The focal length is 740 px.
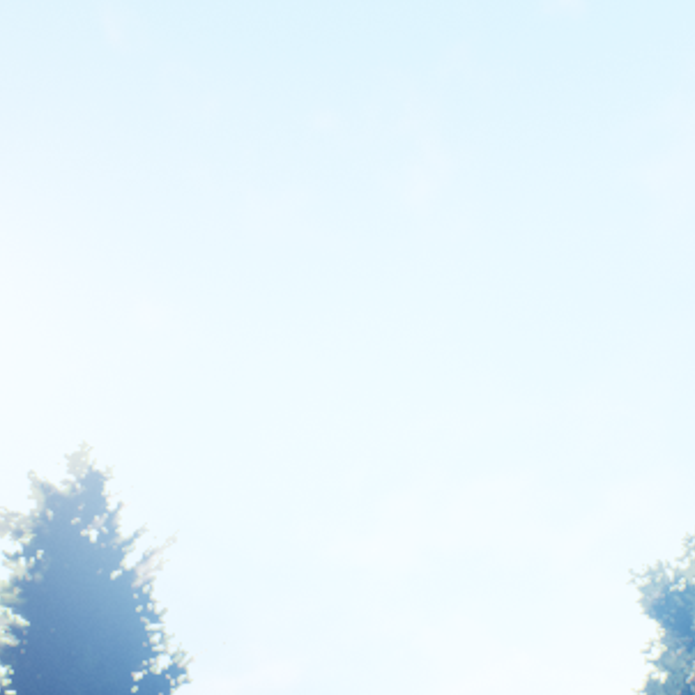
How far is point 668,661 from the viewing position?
62682 mm

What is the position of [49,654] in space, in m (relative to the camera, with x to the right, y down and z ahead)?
(-4.30, 4.56, 10.68)

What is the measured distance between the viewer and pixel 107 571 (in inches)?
431

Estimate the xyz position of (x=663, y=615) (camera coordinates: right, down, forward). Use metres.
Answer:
(27.55, 23.55, 59.77)

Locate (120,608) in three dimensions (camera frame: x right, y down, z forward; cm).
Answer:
(-330, 395, 1082)

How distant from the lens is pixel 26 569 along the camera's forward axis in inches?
435

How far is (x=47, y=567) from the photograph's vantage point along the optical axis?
10.8 metres

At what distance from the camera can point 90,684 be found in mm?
9800

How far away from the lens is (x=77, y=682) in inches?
380

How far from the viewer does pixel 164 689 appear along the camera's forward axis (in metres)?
10.4

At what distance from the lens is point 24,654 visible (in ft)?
34.7

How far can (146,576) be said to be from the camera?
12.3 metres
